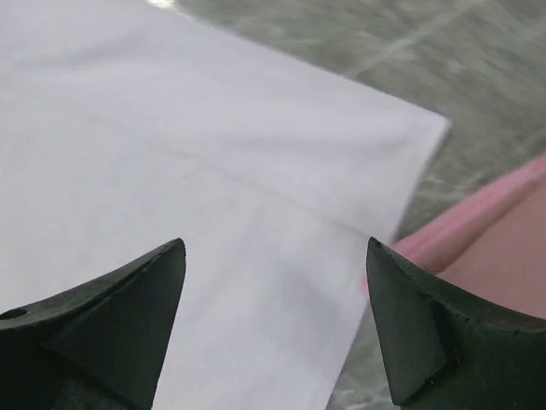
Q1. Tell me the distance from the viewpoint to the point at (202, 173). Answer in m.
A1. 0.284 meters.

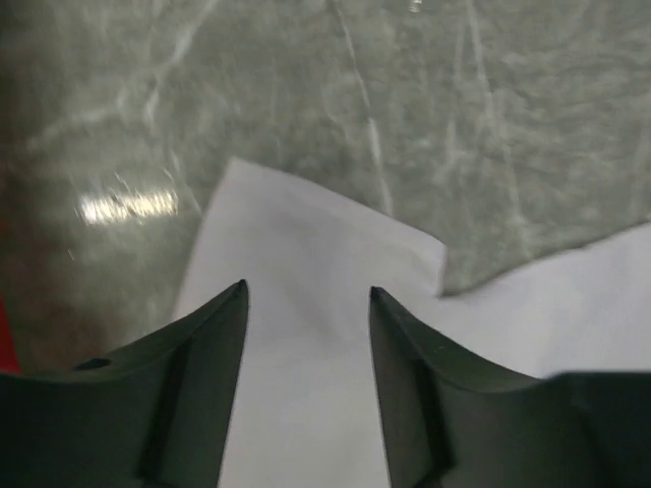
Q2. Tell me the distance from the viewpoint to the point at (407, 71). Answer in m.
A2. 0.275 meters.

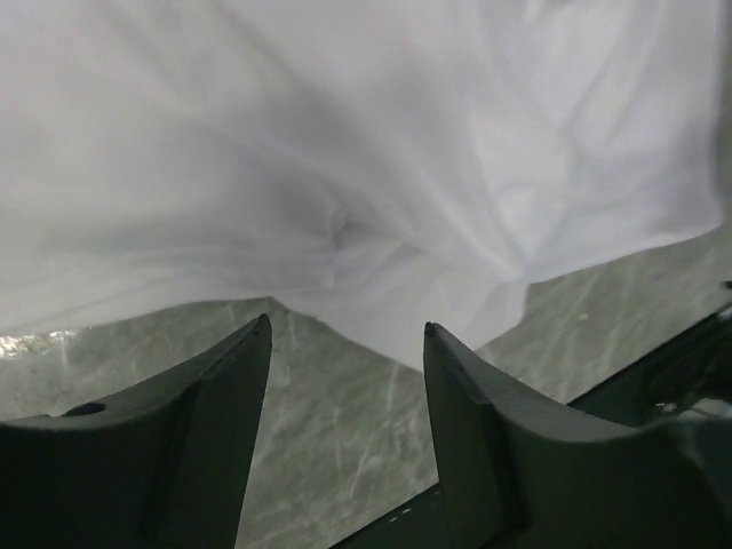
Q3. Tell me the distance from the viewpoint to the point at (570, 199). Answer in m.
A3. 0.302 meters.

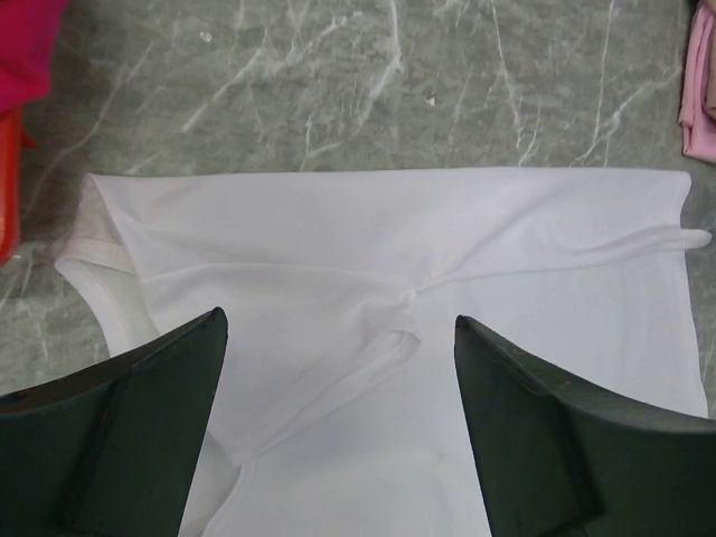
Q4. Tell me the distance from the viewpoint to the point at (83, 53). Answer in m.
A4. 0.258 meters.

